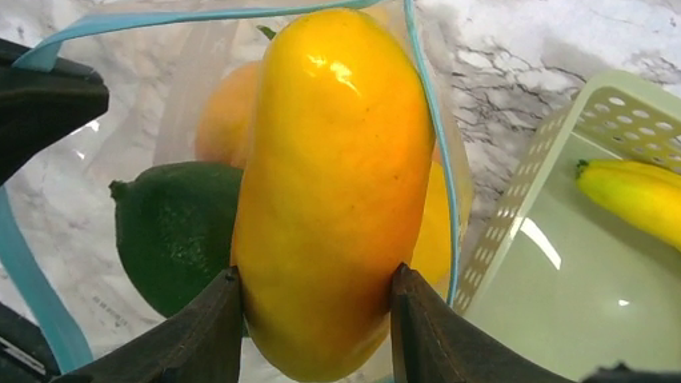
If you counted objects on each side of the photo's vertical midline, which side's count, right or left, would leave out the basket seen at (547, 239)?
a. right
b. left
b

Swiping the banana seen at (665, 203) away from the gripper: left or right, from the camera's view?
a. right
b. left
a

